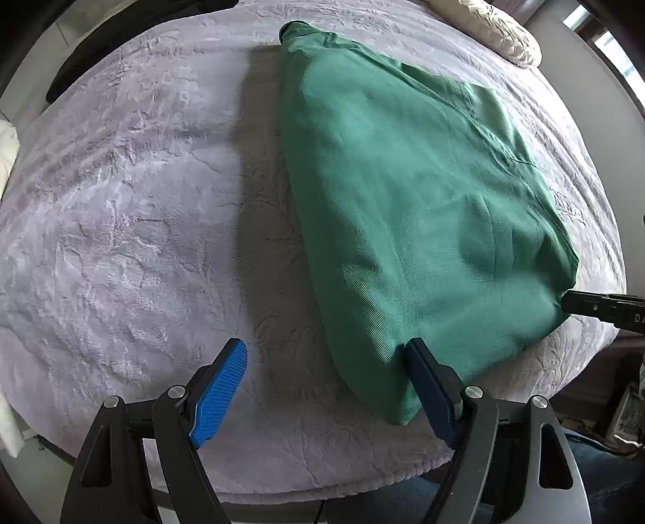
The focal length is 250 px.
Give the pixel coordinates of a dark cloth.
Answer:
(100,48)

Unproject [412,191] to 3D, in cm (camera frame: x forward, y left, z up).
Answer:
(13.2, -5.0, 4.7)

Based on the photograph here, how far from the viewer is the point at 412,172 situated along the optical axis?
13.8 centimetres

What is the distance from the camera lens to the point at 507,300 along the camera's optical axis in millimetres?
135

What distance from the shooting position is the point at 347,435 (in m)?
0.150

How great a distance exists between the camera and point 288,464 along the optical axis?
14.0 cm

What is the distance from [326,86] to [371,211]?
11.3 centimetres

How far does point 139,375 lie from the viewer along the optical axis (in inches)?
5.08

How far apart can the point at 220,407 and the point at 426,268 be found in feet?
0.386

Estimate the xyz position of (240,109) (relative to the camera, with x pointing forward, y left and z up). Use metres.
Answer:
(0.189, 0.081, 0.156)

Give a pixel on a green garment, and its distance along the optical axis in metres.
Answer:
[403,201], 0.128 metres

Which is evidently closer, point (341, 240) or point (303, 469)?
point (341, 240)

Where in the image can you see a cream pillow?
(496, 36)

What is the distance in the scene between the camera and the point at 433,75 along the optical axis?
183 millimetres

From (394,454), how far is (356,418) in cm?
5.4

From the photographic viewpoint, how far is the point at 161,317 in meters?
0.141

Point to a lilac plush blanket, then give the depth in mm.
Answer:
(120,222), 146 mm

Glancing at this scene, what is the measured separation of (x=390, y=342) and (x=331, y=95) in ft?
0.543

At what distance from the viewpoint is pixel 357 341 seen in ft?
0.374

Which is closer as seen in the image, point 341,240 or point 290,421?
point 341,240
